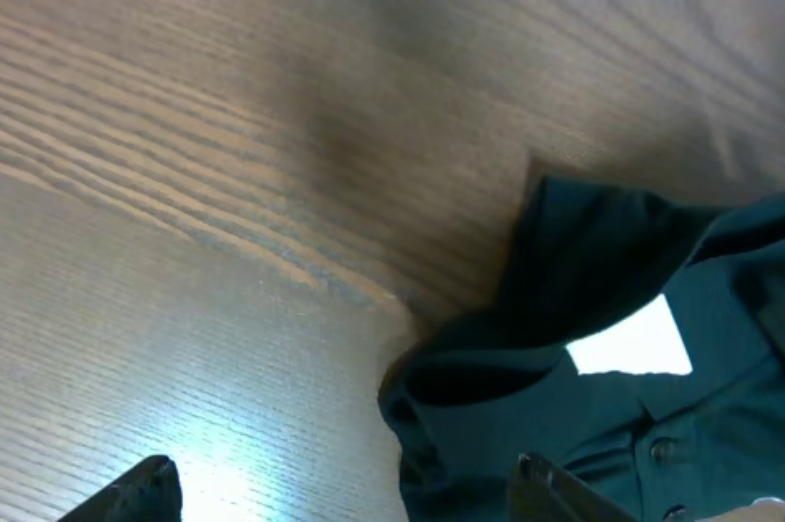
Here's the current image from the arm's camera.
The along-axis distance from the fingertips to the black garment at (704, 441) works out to 11.7 cm.
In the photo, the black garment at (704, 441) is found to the right of the gripper.
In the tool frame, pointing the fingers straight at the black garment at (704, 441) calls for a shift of 16.5 cm to the right and 9.5 cm down.
